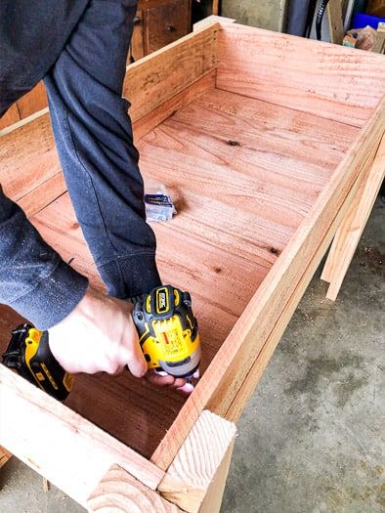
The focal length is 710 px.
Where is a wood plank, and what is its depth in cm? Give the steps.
Pixel: (288, 312)
Edge pixels: (230, 419), (370, 155)
Apparent span = sqrt((370 - 230)^2 + (419 - 155)^2) = 299 px
Real span: about 66.0 cm
Depth = focal length * real span / apparent span = 710 * 66.0 / 299 = 156.7 cm
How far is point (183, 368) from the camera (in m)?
1.474
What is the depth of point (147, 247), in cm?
156.9
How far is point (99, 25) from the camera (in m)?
1.435
